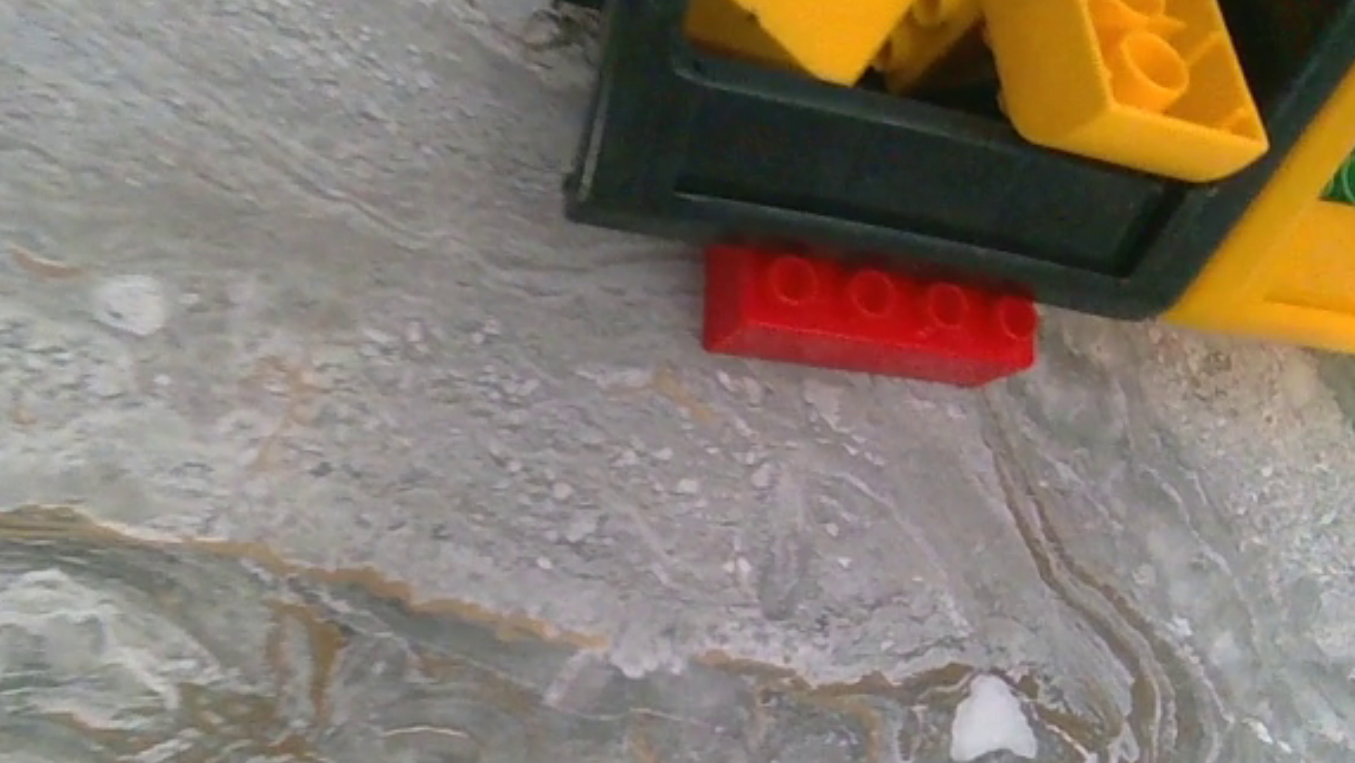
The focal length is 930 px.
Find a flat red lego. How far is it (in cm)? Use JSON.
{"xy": [872, 316], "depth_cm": 17.1}
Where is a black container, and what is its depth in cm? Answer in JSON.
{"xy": [875, 188], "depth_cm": 15.4}
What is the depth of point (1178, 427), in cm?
22.0
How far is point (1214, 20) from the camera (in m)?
0.15
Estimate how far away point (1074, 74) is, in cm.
14.3
